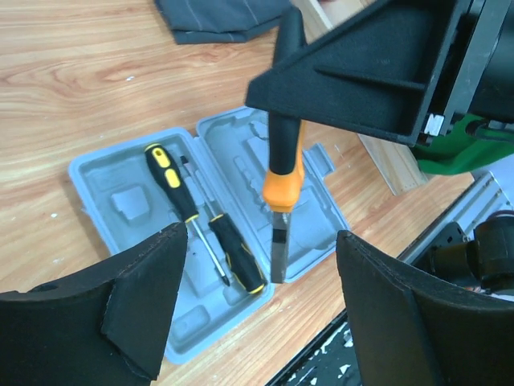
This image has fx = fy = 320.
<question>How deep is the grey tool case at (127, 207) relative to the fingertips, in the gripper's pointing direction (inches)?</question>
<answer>About 4in.</answer>
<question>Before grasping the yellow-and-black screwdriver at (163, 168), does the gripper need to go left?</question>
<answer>yes</answer>
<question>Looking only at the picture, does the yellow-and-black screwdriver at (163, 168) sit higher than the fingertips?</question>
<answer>Yes.</answer>
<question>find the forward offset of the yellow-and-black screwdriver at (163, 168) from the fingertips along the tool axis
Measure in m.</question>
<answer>0.13m in the pointing direction.</answer>
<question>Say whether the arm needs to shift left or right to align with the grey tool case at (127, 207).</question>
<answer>Left.</answer>
